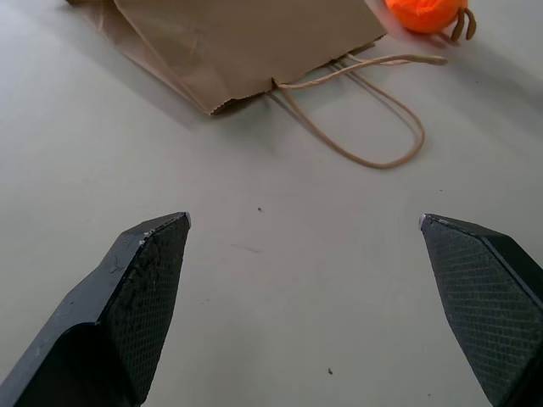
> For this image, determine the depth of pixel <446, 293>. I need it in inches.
3.5
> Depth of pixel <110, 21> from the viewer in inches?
8.1
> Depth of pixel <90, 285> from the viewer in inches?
2.4
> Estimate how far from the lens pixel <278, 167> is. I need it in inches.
8.0
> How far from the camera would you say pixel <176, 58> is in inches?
7.7
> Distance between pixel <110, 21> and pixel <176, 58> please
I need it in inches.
2.1
